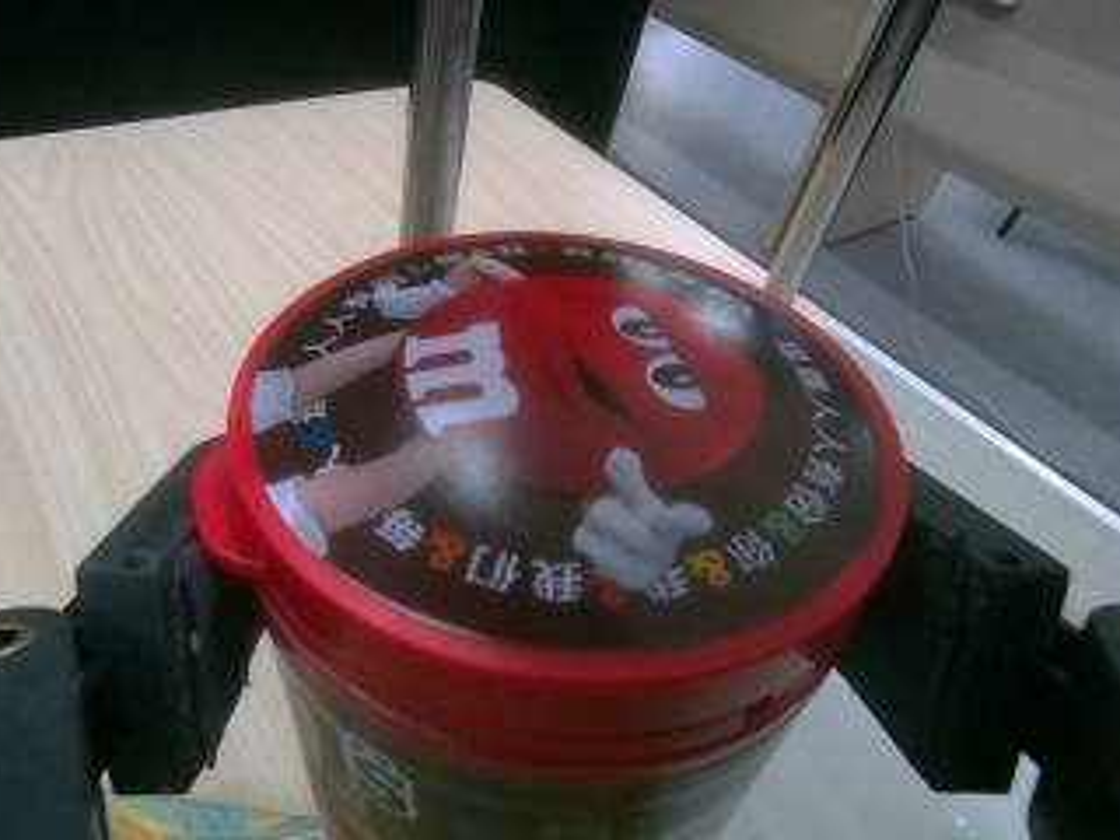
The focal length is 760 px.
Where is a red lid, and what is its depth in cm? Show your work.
Location: (551, 481)
Endpoints: (243, 375), (848, 617)
Apparent size = √((848 - 243)² + (617 - 375)²) = 652 px
Physical size ≈ 6.1 cm
Distance = focal length × physical size / apparent size = 760 × 6.1 / 652 = 7.1 cm
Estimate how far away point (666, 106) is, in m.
2.261
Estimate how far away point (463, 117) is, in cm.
15.1
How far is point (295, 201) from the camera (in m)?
0.457
